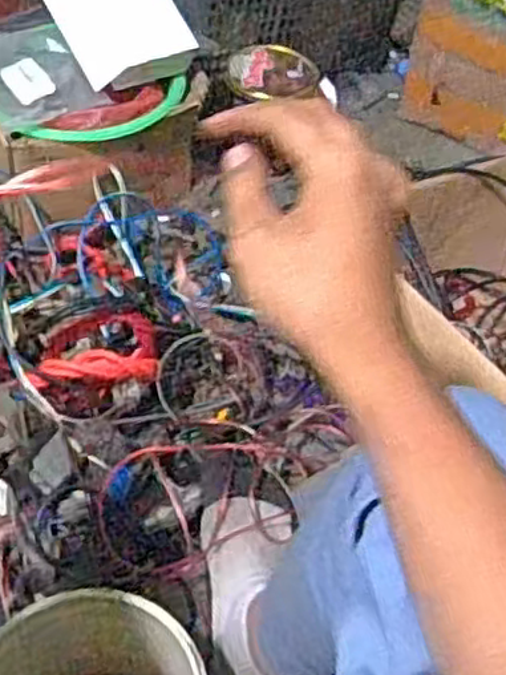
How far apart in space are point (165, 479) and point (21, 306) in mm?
305

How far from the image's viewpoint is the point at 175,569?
88.6 cm

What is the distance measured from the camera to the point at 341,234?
0.360 meters

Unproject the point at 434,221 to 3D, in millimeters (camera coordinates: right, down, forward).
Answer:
(236, -153, 1077)

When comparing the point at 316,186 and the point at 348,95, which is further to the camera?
the point at 348,95

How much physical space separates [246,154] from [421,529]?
0.186 metres

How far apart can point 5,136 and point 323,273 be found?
77.1 centimetres

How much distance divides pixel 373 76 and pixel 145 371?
2.416 feet

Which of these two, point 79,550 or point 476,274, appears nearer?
point 79,550

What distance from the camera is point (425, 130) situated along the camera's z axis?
4.576ft

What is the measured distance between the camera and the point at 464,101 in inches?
50.76

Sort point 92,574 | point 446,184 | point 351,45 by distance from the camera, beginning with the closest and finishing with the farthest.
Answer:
1. point 92,574
2. point 446,184
3. point 351,45

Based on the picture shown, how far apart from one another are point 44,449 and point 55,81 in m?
0.459

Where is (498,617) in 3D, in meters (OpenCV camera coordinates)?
(0.100, 0.111, 0.359)

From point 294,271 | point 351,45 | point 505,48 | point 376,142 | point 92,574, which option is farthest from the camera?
point 376,142

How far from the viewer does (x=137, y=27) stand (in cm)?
105.0

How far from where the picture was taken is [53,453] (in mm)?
902

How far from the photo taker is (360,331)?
36.0 centimetres

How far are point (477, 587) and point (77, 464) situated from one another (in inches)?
23.93

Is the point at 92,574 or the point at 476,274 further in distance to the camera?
the point at 476,274

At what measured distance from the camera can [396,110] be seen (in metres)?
1.413

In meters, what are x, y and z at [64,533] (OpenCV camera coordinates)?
(-0.187, 0.189, 0.875)

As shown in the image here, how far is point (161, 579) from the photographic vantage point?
2.903 ft
